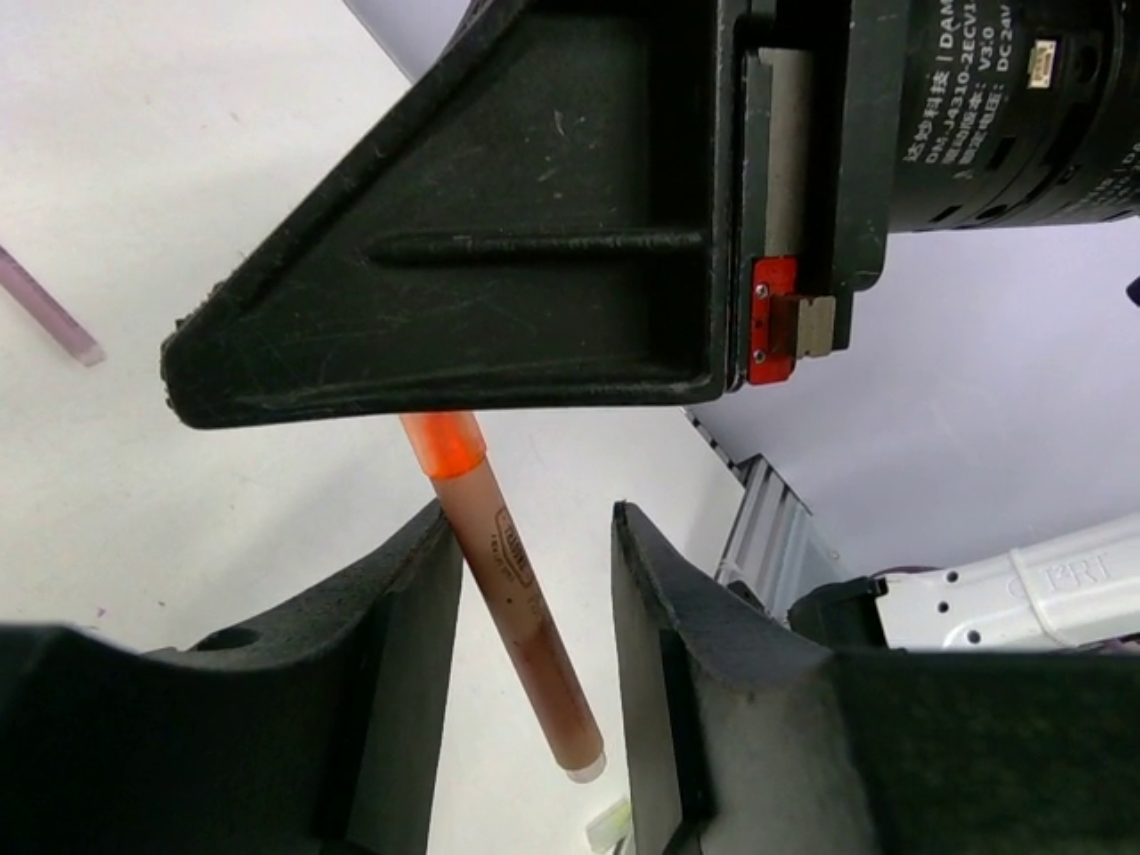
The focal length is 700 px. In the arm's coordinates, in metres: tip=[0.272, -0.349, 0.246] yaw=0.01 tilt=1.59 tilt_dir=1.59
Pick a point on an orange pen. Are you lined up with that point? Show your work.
Orange pen: at (449, 444)
Going straight down, the gripper lands at: (539, 514)
Offset right in the image ≈ -0.031 m
Offset up in the image ≈ -0.007 m (as if seen from straight overhead; perspective puts the point's pixel above the landing spot)
Image right, in the arm's axes = (cos(yaw), sin(yaw)) = (cos(0.01), sin(0.01)) = (1.000, 0.010)
Image up, in the arm's axes = (-sin(yaw), cos(yaw)) = (-0.010, 1.000)
Move = offset right · image right + offset up · image up = -0.031 · (1.000, 0.010) + (-0.007) · (-0.010, 1.000) = (-0.031, -0.007) m
New position = tip + move = (0.272, -0.349) + (-0.031, -0.007) = (0.241, -0.356) m
Length of the move = √((-0.031)² + (-0.007)²) = 0.032 m
Lined up (within 0.02 m)? 0.032 ≥ 0.02, so no
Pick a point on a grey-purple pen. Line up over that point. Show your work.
Grey-purple pen: at (54, 321)
Going straight down, the gripper lands at: (539, 514)
Offset right in the image ≈ -0.122 m
Offset up in the image ≈ 0.161 m
Image right, in the arm's axes = (cos(yaw), sin(yaw)) = (cos(0.01), sin(0.01)) = (1.000, 0.010)
Image up, in the arm's axes = (-sin(yaw), cos(yaw)) = (-0.010, 1.000)
Move = offset right · image right + offset up · image up = -0.122 · (1.000, 0.010) + 0.161 · (-0.010, 1.000) = (-0.124, 0.160) m
New position = tip + move = (0.272, -0.349) + (-0.124, 0.160) = (0.148, -0.189) m
Length of the move = √((-0.124)² + 0.160²) = 0.202 m
Lined up to begin with (within 0.02 m)? 0.202 ≥ 0.02, so no
